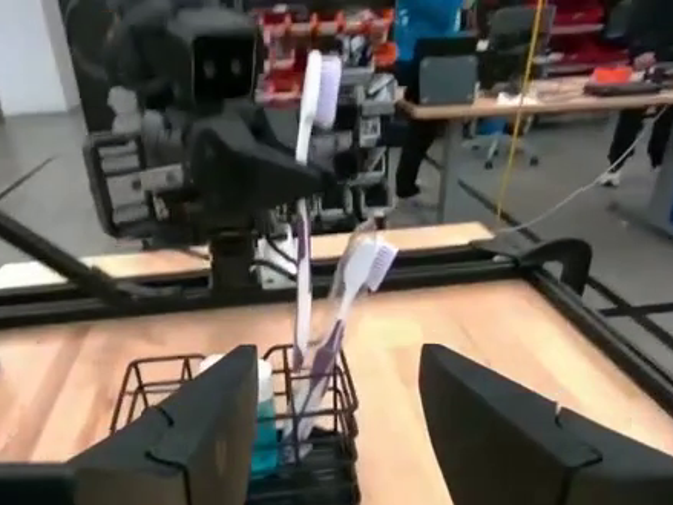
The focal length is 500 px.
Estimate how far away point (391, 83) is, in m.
1.992
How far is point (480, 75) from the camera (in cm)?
220.5
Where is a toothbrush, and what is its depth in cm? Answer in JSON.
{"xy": [371, 258], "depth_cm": 30.0}
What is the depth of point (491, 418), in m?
0.075
